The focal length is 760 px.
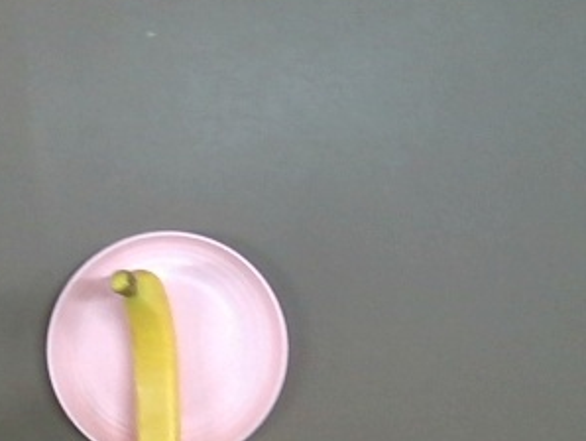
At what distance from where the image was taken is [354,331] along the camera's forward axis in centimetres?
66.5

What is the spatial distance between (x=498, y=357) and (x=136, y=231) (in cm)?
33.3

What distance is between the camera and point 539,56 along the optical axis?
2.250 ft

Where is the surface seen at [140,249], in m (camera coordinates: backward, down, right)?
(-0.613, 0.023, -0.124)

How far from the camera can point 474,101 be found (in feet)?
2.219

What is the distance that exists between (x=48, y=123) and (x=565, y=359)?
489mm

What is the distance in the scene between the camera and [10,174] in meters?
0.601

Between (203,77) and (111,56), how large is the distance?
0.252ft

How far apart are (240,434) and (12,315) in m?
0.216

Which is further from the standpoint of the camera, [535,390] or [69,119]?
[535,390]

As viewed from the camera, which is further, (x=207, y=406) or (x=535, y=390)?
(x=535, y=390)

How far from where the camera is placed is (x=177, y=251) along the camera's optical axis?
621mm

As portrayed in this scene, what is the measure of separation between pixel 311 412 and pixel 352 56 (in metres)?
0.302

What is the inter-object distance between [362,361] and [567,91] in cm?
28.3

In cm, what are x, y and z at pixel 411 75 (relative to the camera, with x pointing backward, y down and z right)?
(-66.5, -11.8, 9.5)

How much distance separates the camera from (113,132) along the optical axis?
61.7cm

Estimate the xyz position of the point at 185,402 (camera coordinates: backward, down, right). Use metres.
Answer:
(-0.634, 0.155, -0.091)

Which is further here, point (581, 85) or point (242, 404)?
point (581, 85)

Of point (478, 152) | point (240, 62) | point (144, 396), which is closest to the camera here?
point (144, 396)

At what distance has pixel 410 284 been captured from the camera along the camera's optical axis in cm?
67.3

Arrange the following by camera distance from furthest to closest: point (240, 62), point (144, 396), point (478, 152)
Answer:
point (478, 152) > point (240, 62) > point (144, 396)

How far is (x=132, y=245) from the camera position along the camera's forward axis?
60.9 centimetres

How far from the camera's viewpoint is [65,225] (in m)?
0.612
